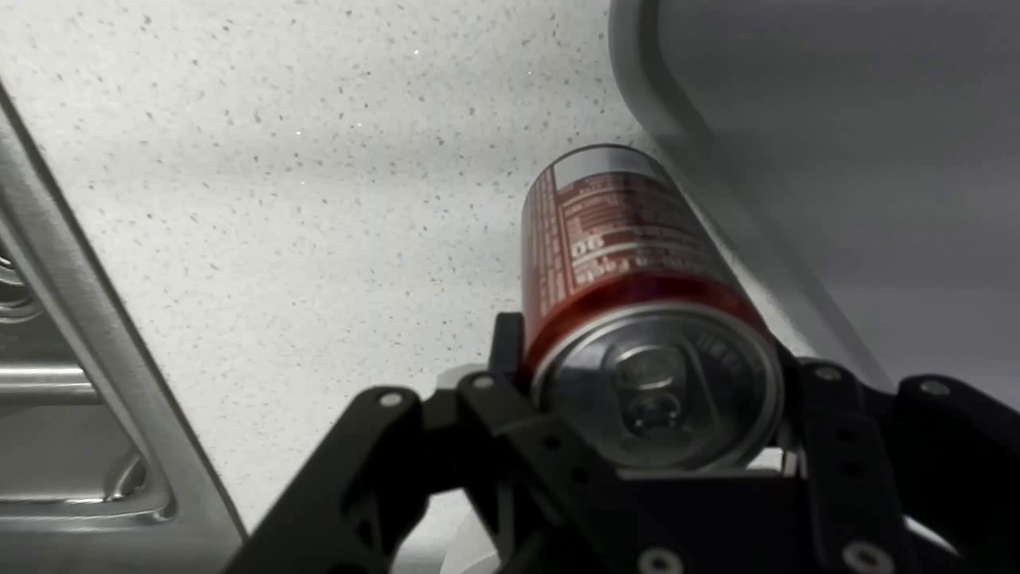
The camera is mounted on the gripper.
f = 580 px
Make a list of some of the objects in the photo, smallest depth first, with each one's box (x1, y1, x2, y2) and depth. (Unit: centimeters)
- gray plastic bin: [609, 0, 1020, 408], 25.9 cm
- stainless steel sink: [0, 86, 244, 574], 44.1 cm

